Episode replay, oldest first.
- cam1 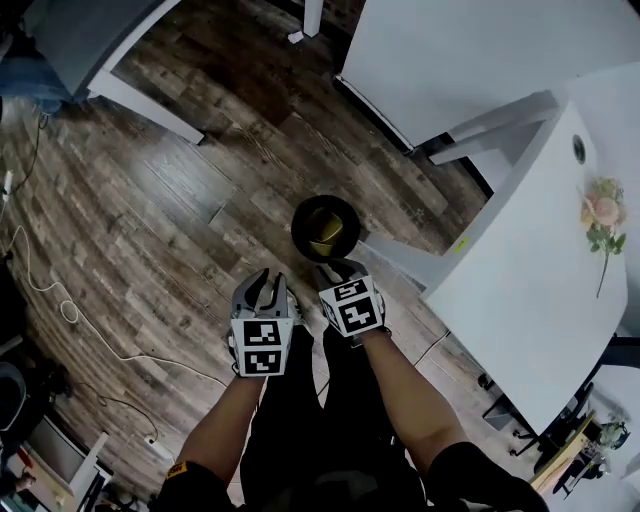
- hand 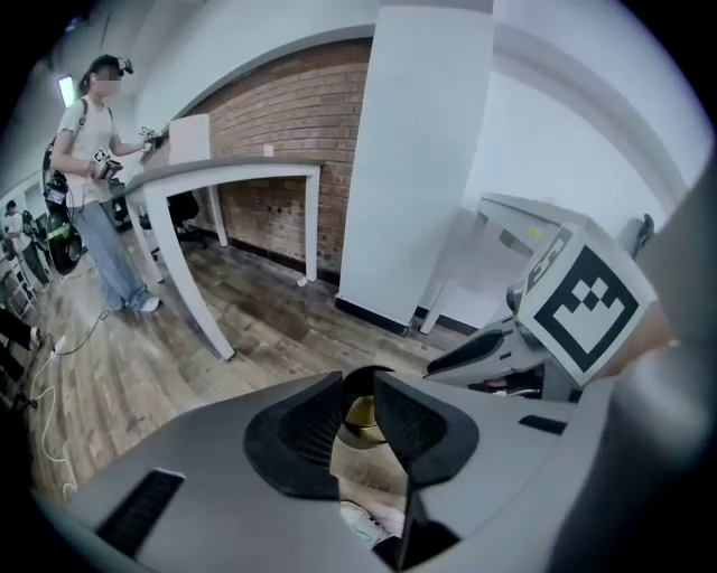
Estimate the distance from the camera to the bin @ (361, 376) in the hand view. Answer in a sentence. The distance from the camera to the bin @ (361, 376) in the hand view comes out to 496 millimeters.
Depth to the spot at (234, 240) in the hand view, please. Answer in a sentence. The spot at (234, 240) in the hand view appears at a camera distance of 1393 millimeters.
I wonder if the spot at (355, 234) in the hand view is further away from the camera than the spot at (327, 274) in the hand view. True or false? False.
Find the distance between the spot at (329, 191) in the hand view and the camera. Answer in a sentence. The z-distance from the camera to the spot at (329, 191) in the hand view is 852 millimeters.
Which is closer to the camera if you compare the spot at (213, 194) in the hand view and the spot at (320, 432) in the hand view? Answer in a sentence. Of the two, the spot at (213, 194) in the hand view and the spot at (320, 432) in the hand view, the one nearest the camera is the spot at (320, 432) in the hand view.
